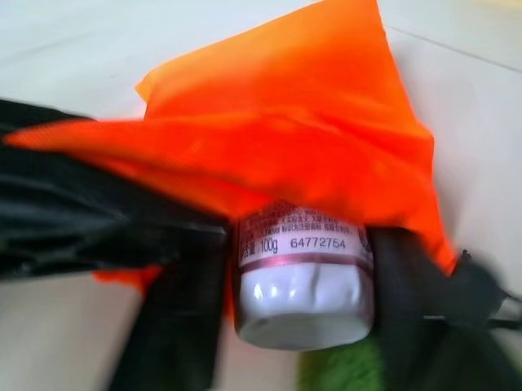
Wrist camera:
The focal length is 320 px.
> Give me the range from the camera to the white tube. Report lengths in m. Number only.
0.065
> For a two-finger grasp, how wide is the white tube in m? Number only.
0.030
